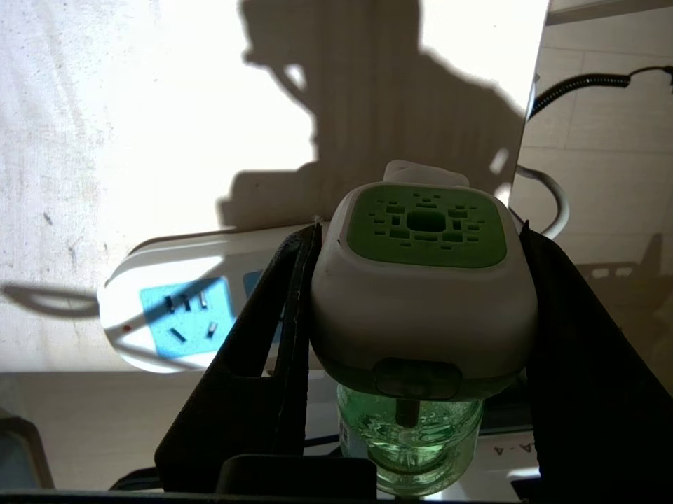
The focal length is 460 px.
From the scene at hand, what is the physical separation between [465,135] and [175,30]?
0.127 metres

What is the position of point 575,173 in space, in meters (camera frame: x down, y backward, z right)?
(-0.181, -1.008, 0.554)

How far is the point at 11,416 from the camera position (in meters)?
1.187

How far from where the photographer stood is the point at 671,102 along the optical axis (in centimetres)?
94.8

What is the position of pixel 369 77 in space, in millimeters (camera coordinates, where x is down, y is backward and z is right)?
(-74, -194, 14)

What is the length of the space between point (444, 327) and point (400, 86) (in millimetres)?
142

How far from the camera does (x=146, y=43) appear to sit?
0.186 metres

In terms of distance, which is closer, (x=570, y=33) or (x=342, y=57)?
(x=342, y=57)

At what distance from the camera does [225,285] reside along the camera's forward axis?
0.700ft

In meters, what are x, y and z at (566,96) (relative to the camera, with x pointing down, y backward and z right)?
(-0.336, -0.944, 0.496)

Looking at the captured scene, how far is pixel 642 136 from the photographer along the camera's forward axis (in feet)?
3.201

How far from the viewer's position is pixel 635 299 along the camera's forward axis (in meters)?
1.134

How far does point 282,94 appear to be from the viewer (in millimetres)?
195

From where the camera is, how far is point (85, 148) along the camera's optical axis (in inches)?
7.86

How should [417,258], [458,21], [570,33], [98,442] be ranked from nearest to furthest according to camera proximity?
[417,258] < [458,21] < [570,33] < [98,442]

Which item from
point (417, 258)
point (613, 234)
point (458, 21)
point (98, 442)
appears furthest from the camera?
point (98, 442)

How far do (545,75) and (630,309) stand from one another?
2.185ft

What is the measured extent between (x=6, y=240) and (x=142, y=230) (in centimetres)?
5.7

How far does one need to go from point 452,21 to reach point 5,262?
8.70 inches

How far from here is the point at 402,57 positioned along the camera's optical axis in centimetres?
19.2

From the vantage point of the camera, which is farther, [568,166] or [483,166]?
[568,166]

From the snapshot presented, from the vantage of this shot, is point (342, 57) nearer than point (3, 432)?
Yes

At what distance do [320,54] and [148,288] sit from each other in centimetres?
13.0
